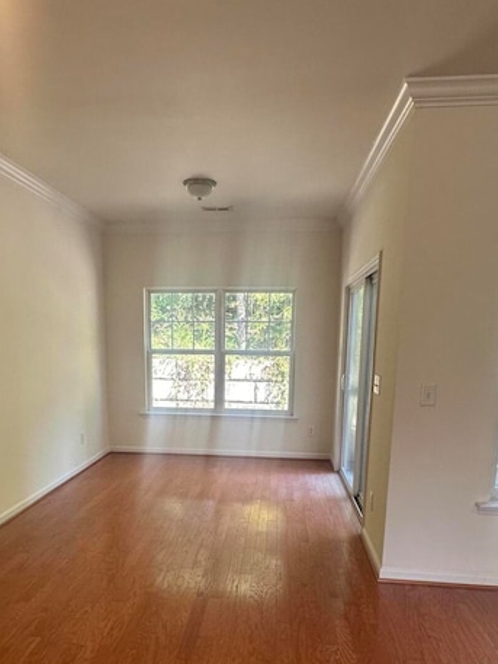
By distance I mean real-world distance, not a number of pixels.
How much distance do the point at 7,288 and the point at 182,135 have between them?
162 cm

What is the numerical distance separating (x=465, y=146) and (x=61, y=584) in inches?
122

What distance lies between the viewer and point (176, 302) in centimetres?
570

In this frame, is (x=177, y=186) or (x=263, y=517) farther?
(x=177, y=186)

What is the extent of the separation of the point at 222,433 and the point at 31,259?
2760 millimetres

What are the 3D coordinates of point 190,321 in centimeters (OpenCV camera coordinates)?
(-68, -5, 569)

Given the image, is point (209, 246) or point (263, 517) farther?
point (209, 246)

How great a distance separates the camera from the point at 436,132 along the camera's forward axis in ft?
8.90

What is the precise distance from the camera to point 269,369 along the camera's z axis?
5613 mm

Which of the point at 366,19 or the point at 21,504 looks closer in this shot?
the point at 366,19

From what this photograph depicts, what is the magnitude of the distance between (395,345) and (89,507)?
8.67ft

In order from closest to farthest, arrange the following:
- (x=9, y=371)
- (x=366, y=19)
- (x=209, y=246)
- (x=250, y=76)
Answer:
(x=366, y=19) < (x=250, y=76) < (x=9, y=371) < (x=209, y=246)

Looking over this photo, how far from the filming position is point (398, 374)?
8.88ft

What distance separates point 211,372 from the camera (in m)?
5.65

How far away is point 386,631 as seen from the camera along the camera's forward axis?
2169 mm

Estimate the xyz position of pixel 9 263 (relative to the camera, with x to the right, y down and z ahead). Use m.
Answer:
(-1.76, -0.46, 3.65)

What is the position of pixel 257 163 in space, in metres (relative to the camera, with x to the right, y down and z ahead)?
(0.04, -1.15, 3.86)

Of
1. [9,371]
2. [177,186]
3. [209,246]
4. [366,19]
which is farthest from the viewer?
[209,246]

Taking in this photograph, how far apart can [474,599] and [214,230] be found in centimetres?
429

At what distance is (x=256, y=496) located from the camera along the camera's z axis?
13.5 feet

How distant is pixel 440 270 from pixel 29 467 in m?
3.25

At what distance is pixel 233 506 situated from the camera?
12.6 feet

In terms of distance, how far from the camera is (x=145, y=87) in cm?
270
